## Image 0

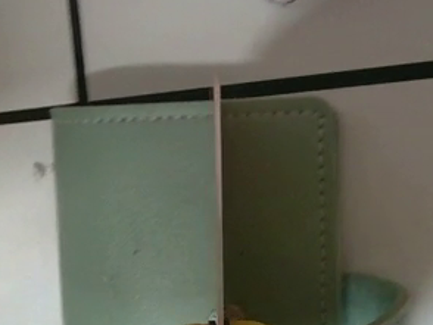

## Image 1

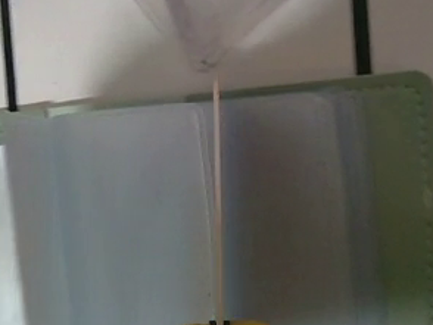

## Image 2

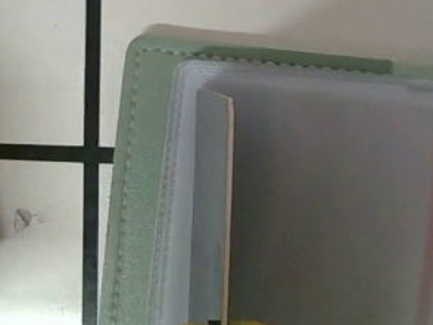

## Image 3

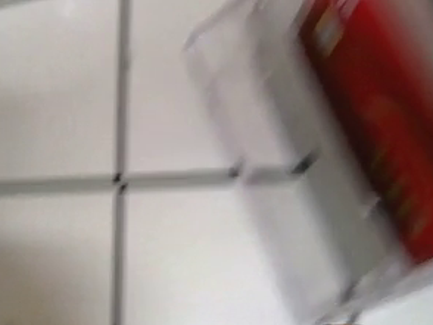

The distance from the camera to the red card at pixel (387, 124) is 166 millimetres.
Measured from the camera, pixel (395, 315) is 203 millimetres away.
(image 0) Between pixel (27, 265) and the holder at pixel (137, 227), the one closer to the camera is the holder at pixel (137, 227).
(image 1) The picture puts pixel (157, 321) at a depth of 149 millimetres.
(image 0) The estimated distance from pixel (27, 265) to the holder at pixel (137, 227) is 54 millimetres.
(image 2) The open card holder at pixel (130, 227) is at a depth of 135 millimetres.
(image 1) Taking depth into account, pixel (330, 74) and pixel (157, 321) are 75 millimetres apart.
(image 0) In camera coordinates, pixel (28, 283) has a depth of 178 millimetres.
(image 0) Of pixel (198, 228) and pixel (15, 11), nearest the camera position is pixel (198, 228).
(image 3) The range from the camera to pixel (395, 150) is 166 millimetres.
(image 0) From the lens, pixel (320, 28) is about 139 millimetres away.
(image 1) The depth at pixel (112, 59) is 156 millimetres.
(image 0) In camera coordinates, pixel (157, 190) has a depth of 140 millimetres.
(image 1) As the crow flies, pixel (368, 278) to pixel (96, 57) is 90 millimetres.
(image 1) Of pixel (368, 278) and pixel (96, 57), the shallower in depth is pixel (368, 278).
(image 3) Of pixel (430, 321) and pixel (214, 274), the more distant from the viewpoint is pixel (214, 274).
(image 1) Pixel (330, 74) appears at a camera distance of 137 millimetres.
